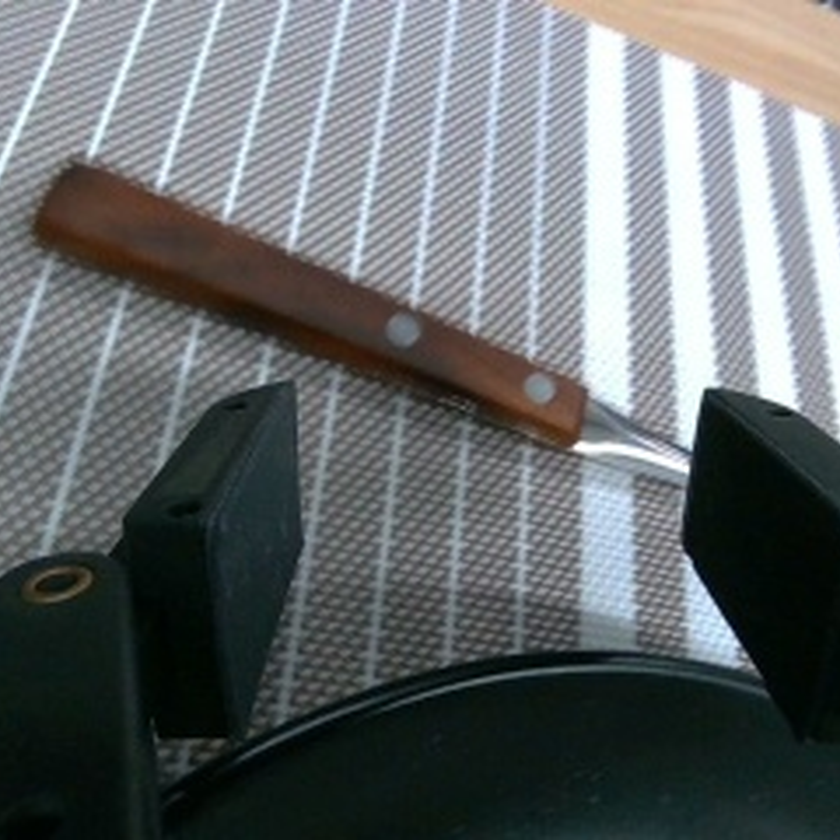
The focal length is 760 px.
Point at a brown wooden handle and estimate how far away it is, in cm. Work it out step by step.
Position in the image: (120, 229)
Edge pixels: (49, 196), (580, 432)
Size in pixels = sqrt((580 - 49)**2 + (432 - 196)**2) = 581 px
Physical size ~ 10.0 cm
Depth = focal length * physical size / size in pixels = 760 * 10.0 / 581 = 13.1 cm
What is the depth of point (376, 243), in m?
0.15
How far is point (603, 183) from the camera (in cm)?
18.0
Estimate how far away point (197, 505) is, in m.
0.07
